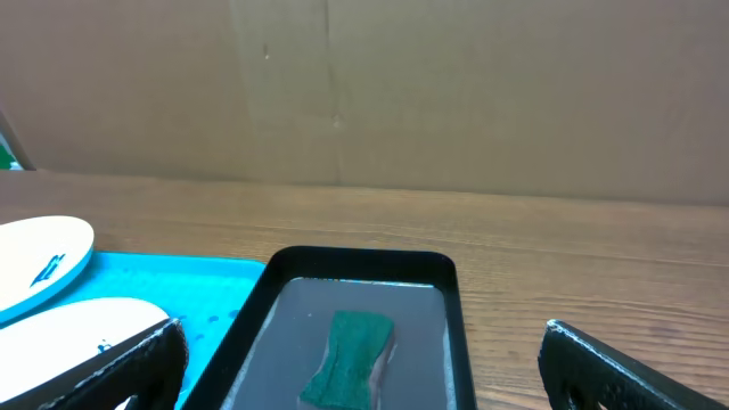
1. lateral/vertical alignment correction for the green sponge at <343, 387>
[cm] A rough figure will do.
Jog 1cm to the left and 16cm down.
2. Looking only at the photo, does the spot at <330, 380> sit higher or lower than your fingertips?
The spot at <330, 380> is lower in the photo.
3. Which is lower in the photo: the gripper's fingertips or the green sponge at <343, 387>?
In the photo, the green sponge at <343, 387> appears lower than the gripper's fingertips.
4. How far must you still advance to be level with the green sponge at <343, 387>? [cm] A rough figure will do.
About 11cm, forward only.
